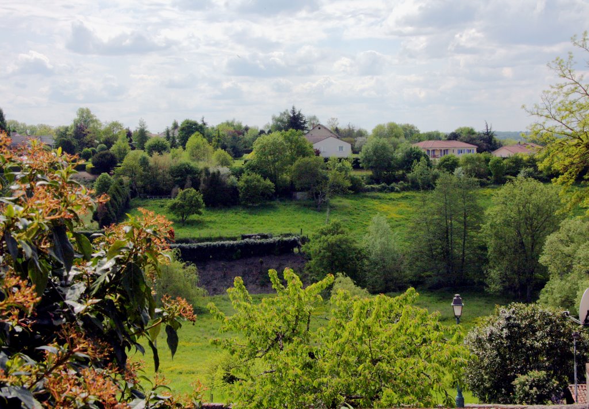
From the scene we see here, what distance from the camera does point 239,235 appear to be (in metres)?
47.9

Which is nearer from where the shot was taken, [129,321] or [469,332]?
[129,321]

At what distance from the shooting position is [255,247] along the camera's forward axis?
4625 cm

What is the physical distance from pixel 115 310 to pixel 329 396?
7090mm

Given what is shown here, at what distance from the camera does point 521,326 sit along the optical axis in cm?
1742

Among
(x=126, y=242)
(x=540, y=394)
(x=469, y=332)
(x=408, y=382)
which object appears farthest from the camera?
(x=469, y=332)

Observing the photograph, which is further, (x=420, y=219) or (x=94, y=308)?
(x=420, y=219)

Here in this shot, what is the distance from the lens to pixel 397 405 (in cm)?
1048

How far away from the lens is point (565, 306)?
30.2 metres

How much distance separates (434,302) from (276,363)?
3013cm

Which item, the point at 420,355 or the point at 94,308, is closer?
the point at 94,308

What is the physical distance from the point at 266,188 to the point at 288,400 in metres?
47.2

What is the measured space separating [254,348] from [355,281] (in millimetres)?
28873

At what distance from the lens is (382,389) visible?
1045cm

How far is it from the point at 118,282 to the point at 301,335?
835cm

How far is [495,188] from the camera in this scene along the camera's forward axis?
61.9 metres

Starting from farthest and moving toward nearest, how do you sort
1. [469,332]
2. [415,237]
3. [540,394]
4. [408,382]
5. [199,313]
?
1. [415,237]
2. [199,313]
3. [469,332]
4. [540,394]
5. [408,382]

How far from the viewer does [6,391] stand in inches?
113

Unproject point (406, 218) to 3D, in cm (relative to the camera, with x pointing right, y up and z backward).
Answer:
(1102, -139, -5434)

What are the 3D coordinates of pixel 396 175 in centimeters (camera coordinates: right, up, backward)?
(1230, 343, -6650)

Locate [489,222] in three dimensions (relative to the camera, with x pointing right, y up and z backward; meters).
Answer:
(14.42, -1.34, -40.75)

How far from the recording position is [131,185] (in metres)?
57.9

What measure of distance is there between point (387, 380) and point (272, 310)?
2976mm
